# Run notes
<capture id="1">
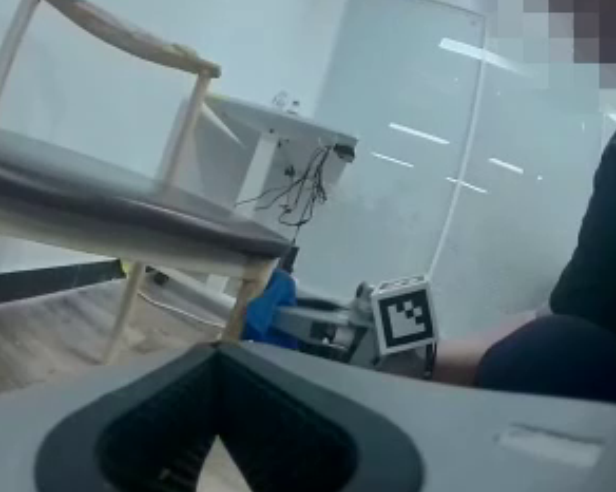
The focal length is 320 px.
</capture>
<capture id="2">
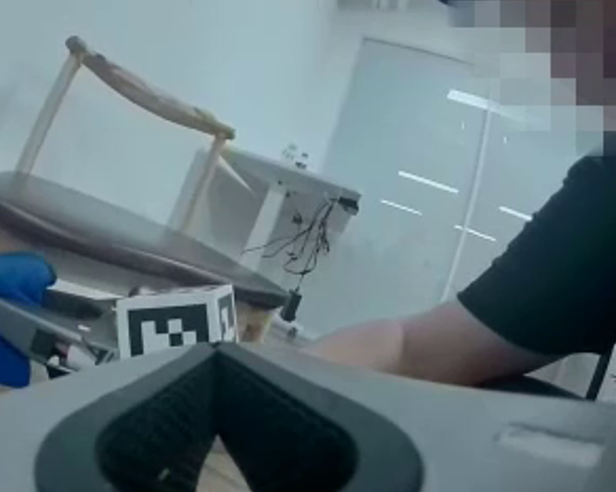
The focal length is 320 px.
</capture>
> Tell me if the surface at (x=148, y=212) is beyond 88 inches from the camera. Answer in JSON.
{"value": false}
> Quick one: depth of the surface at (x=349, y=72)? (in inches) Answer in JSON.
{"value_in": 93.8}
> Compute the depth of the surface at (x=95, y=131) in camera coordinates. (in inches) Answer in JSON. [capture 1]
{"value_in": 25.7}
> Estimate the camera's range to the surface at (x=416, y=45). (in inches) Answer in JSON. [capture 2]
{"value_in": 93.6}
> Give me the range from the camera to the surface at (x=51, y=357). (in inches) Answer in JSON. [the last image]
{"value_in": 6.7}
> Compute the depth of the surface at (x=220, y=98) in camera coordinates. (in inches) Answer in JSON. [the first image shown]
{"value_in": 39.8}
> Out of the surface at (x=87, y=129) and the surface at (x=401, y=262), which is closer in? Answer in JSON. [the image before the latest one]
{"value": "surface at (x=87, y=129)"}
